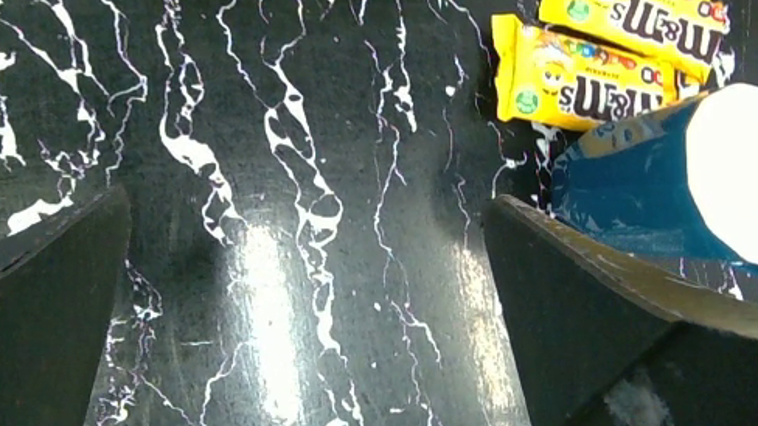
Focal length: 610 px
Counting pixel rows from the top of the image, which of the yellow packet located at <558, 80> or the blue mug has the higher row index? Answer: The blue mug
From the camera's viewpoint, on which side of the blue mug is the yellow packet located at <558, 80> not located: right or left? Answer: Right
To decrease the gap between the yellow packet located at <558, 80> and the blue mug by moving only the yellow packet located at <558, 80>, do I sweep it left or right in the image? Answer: Right
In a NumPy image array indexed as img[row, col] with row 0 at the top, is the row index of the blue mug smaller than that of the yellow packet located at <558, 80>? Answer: No
